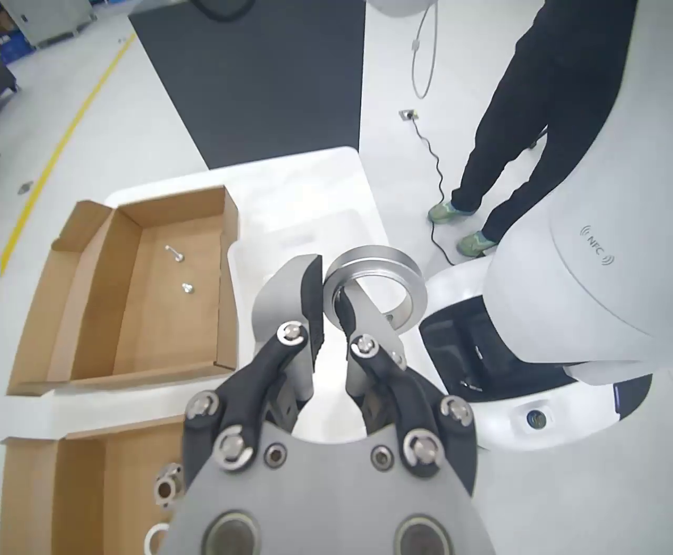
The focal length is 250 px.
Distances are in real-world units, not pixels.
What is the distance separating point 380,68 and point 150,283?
274.2cm

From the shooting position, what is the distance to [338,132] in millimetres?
1160

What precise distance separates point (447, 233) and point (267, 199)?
3.654 ft

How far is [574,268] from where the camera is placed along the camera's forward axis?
225 mm

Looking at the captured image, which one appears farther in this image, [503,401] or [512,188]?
[512,188]

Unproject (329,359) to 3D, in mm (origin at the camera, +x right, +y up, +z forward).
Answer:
(2, -117, 372)

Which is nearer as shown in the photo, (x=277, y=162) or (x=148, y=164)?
(x=277, y=162)

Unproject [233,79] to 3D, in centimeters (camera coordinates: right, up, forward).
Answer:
(-34.7, 73.6, 88.0)

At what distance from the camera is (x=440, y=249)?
129.6 centimetres

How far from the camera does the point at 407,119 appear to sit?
1.82 meters

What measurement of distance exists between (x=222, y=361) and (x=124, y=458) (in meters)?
0.20

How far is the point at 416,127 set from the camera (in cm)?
177.3

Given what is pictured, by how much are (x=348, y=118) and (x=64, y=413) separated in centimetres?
130.0

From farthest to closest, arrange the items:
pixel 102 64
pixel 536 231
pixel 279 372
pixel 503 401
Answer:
pixel 102 64 → pixel 503 401 → pixel 536 231 → pixel 279 372

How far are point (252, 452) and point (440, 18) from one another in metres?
4.21

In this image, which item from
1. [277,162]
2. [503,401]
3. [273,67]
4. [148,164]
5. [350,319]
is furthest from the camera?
[148,164]

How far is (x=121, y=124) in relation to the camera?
2028mm

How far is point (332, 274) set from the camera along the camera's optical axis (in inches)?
5.04

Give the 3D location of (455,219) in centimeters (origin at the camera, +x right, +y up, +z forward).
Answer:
(70.0, 33.4, 136.6)

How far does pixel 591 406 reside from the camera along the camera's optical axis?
24.35 inches

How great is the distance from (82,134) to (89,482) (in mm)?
2970

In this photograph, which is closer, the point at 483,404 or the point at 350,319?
the point at 350,319

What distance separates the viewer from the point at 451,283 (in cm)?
84.6
